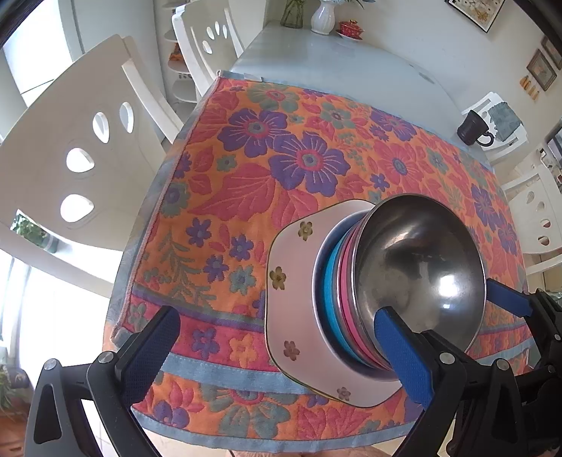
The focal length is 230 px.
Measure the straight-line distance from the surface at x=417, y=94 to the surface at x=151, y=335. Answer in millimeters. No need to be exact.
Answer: about 790 mm
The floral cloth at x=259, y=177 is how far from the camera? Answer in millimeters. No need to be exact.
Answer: about 278 mm
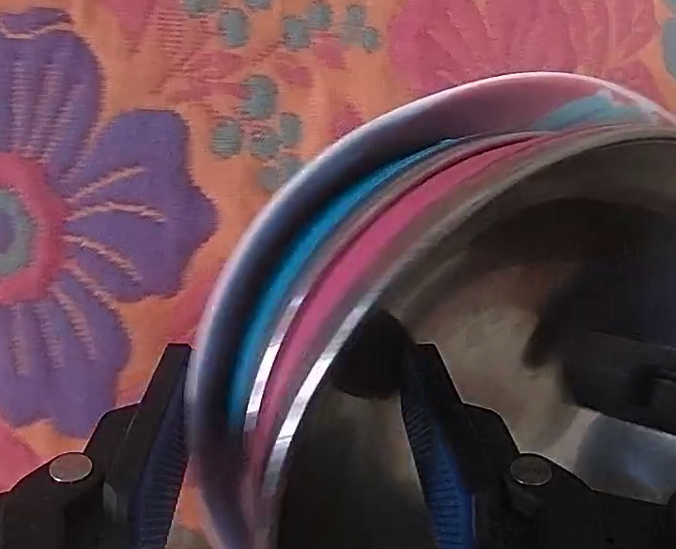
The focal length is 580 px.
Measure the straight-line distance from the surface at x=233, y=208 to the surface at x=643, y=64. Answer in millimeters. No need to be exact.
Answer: about 176 mm
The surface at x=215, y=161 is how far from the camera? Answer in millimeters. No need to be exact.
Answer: about 154 mm
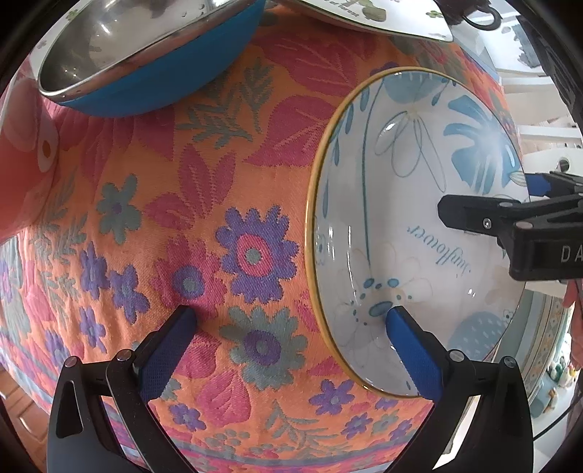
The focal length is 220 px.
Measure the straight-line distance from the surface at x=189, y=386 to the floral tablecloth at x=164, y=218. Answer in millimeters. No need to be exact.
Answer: about 168 mm
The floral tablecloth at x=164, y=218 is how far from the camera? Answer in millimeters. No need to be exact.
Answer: about 167 mm
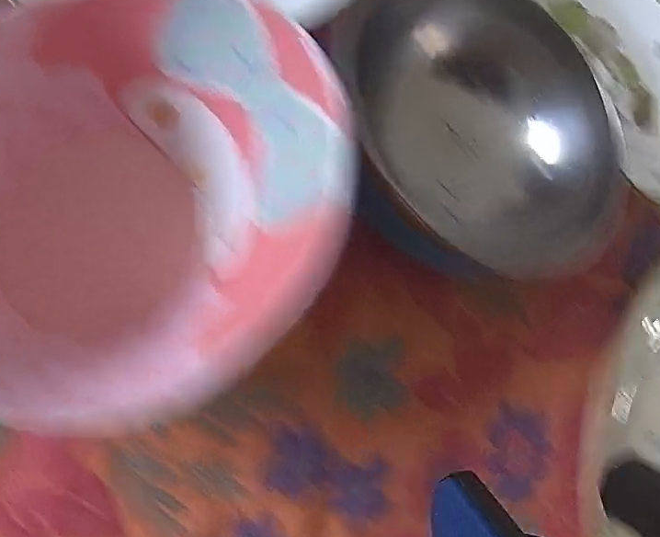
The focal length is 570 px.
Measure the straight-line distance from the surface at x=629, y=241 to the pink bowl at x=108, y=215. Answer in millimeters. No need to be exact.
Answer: about 238 mm
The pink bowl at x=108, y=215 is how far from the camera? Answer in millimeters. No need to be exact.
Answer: about 178 mm
